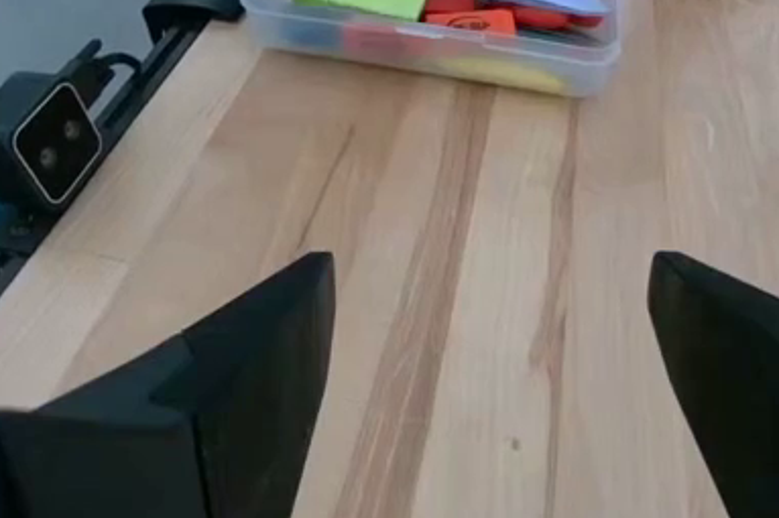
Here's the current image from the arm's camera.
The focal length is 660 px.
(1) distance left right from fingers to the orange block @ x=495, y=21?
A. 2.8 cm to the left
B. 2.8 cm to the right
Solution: B
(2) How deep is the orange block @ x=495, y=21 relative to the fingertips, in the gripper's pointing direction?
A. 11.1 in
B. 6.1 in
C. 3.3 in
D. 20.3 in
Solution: A
